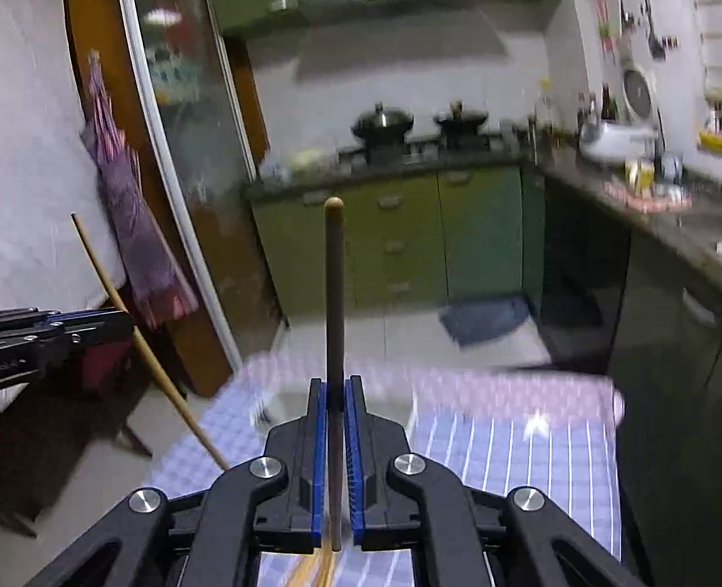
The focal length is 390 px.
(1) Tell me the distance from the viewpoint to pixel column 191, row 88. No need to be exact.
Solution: 1.3 m
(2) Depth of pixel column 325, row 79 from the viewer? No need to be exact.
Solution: 1.9 m
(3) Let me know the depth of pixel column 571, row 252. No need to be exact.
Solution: 1.2 m
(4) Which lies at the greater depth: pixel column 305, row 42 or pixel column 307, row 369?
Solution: pixel column 305, row 42
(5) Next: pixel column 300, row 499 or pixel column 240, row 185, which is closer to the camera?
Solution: pixel column 300, row 499
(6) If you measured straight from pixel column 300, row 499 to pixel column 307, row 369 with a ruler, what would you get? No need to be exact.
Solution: 0.6 m
